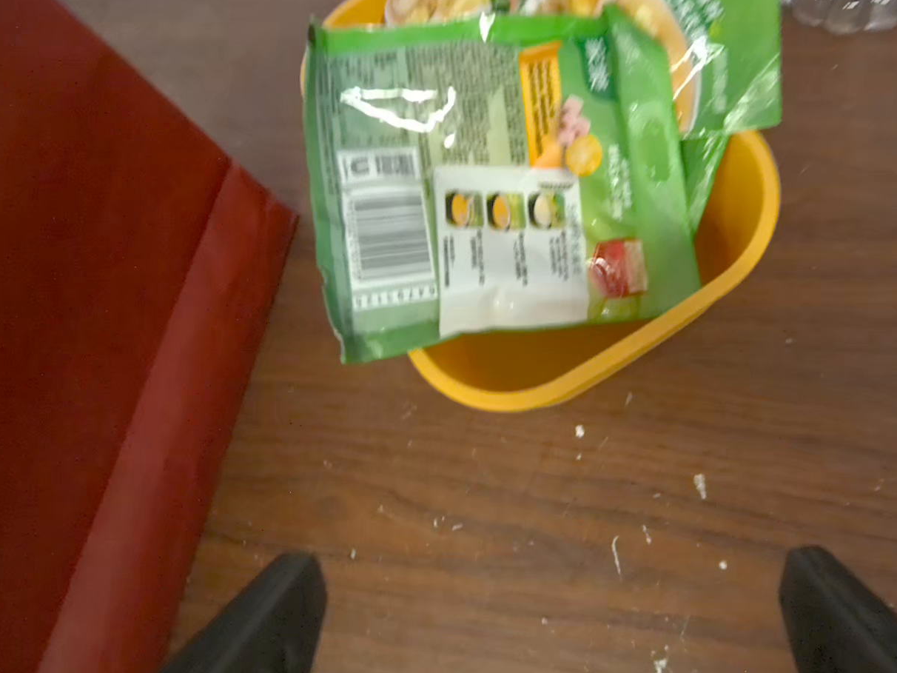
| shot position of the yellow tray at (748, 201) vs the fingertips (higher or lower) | higher |
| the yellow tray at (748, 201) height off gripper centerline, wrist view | 0.7 inches up |
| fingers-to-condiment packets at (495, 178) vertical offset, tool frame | 1.2 inches up |
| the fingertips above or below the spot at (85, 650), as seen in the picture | above |
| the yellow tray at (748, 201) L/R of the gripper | right |
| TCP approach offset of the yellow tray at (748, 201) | 5.7 inches |
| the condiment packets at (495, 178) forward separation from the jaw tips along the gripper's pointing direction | 5.5 inches |
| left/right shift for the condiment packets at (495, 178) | 0.5 inches to the left |
